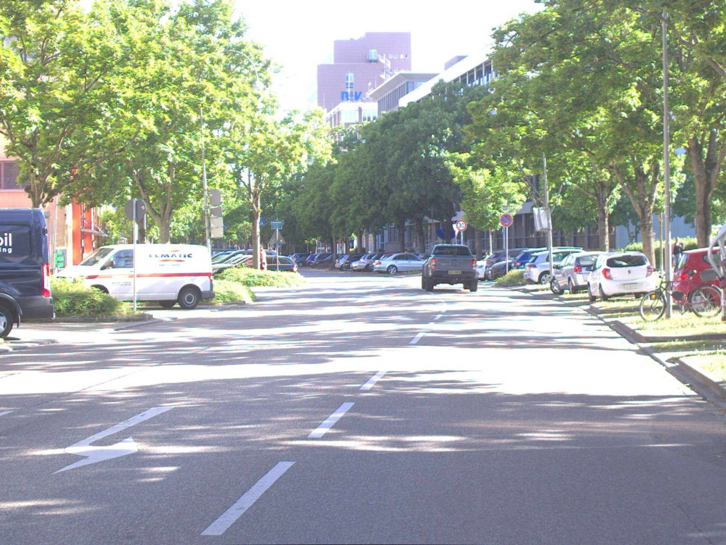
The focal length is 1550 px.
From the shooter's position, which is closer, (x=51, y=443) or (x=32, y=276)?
(x=51, y=443)

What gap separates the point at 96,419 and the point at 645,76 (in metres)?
24.8

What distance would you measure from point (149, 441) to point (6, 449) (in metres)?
1.17

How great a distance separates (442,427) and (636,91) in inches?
964

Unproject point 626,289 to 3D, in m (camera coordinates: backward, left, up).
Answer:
(-44.96, -7.60, -0.50)

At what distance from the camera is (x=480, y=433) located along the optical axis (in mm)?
13178

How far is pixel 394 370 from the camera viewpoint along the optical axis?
20.1 meters

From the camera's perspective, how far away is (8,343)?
2739cm

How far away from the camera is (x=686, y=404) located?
51.8 feet

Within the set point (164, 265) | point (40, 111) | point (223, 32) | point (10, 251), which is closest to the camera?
point (10, 251)

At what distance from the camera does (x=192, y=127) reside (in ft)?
163

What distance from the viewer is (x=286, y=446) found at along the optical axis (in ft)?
40.5

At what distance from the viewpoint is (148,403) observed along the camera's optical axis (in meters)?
16.6

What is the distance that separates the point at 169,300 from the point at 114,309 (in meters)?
8.62

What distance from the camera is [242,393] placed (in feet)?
57.0

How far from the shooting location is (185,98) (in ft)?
118

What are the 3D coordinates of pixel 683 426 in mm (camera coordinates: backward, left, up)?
(-13920, -2857, -1361)

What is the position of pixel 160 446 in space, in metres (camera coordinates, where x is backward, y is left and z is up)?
(-12.56, 1.63, -1.40)

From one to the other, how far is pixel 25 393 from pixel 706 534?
36.8ft

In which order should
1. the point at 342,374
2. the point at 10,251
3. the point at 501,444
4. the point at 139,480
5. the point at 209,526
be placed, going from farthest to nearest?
the point at 10,251, the point at 342,374, the point at 501,444, the point at 139,480, the point at 209,526

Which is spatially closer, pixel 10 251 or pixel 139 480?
pixel 139 480

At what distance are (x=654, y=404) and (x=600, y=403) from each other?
21.2 inches

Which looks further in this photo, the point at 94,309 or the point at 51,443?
the point at 94,309
